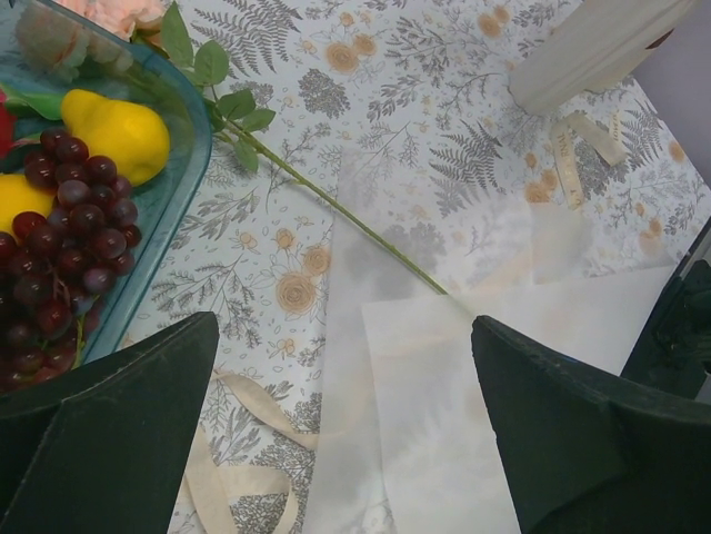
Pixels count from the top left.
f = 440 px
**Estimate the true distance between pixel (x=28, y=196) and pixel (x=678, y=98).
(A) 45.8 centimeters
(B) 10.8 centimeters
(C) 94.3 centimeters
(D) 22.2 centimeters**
(C) 94.3 centimeters

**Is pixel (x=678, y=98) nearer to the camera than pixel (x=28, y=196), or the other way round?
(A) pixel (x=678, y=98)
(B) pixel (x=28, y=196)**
(B) pixel (x=28, y=196)

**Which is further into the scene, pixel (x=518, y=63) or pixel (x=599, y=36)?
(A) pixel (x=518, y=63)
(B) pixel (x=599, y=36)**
(A) pixel (x=518, y=63)

